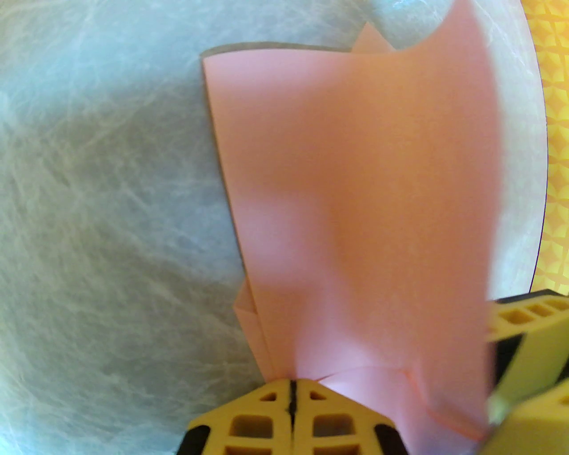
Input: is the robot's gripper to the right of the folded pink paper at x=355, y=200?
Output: no
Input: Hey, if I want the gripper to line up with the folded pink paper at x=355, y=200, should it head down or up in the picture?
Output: up
